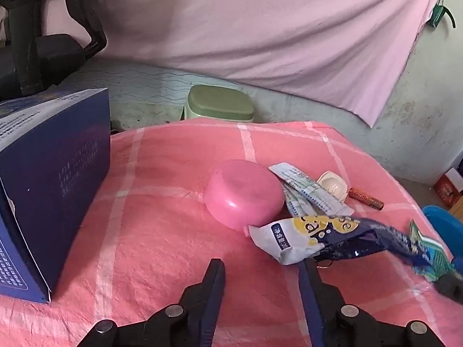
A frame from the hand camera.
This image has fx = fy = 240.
the pink lid width: 5.0 centimetres.
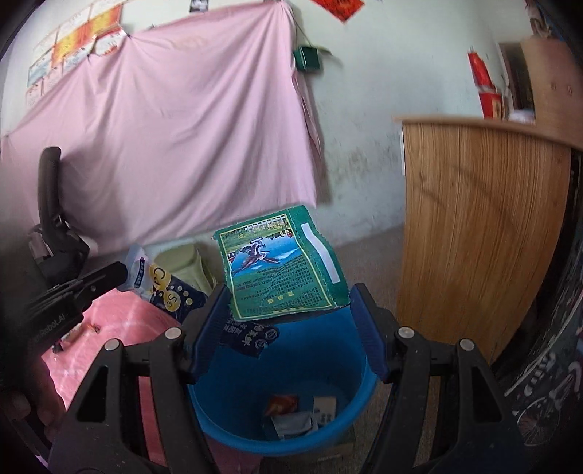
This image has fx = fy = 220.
the green packet width: 6.4 centimetres.
